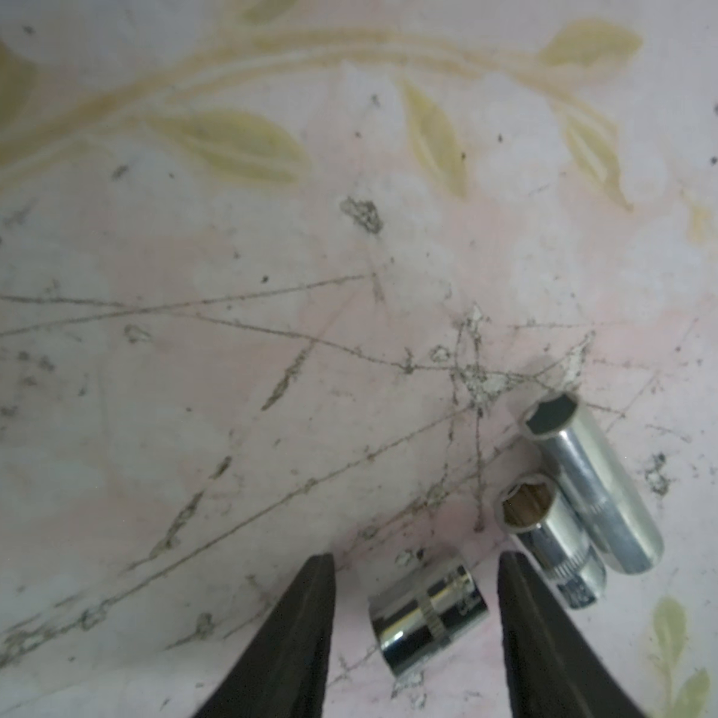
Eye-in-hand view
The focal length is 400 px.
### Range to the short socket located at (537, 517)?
It's roughly 9.5 centimeters from the lens.

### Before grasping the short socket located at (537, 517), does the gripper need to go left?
Nope

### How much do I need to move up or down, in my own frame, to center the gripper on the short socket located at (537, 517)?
It's 1.2 centimeters up.

